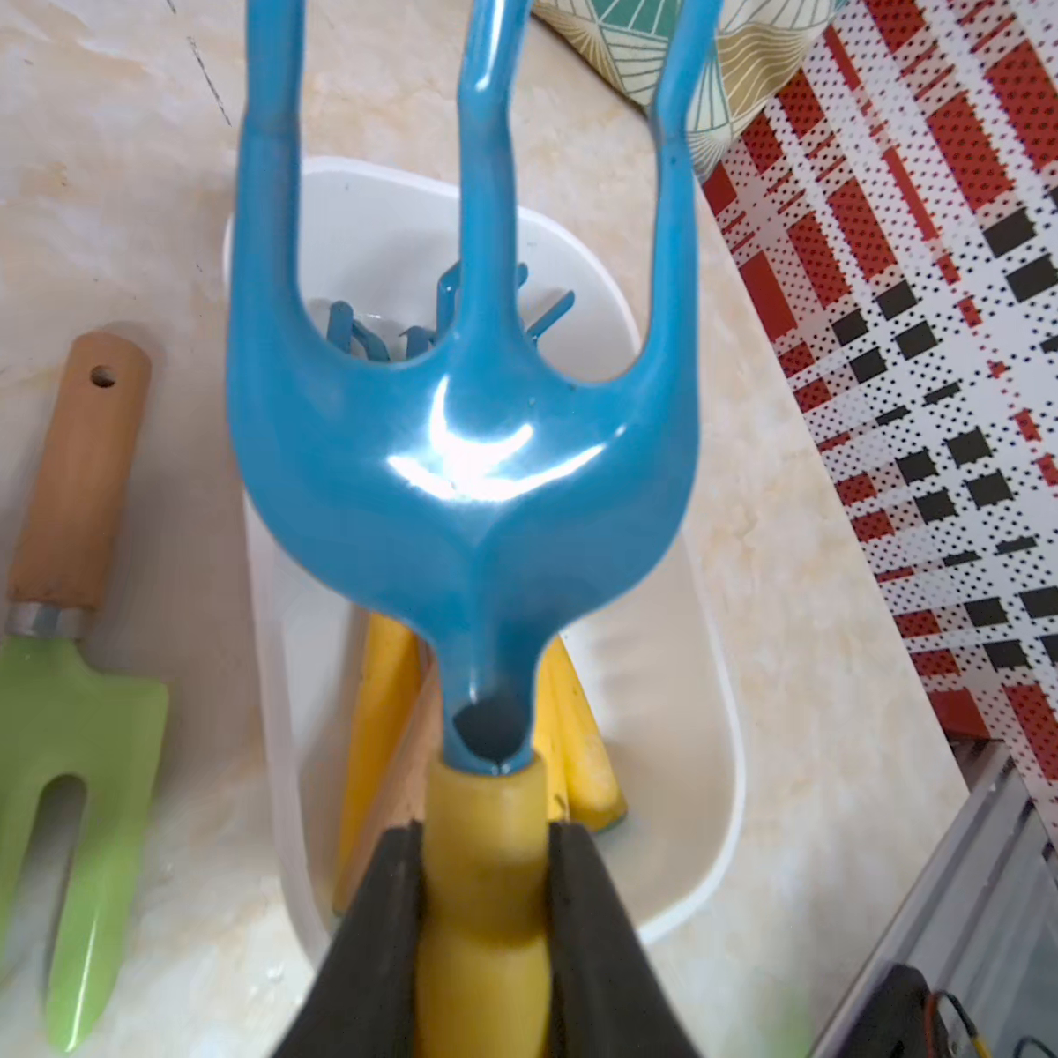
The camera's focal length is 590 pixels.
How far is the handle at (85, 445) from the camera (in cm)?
17.0
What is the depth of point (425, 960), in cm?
7.4
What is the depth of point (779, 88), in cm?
41.7
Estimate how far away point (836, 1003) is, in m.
0.289
